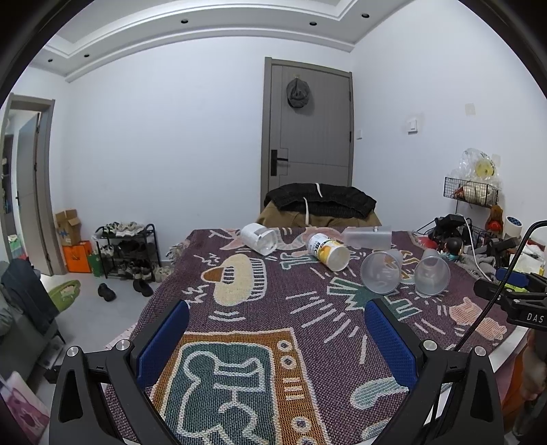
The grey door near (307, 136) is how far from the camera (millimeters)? 1769
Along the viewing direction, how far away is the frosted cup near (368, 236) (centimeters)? 59.9
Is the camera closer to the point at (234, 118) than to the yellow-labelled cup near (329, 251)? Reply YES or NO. NO
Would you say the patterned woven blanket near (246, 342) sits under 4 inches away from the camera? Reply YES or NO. NO
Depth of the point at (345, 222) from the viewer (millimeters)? 872
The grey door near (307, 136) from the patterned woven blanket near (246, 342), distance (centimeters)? 187.9
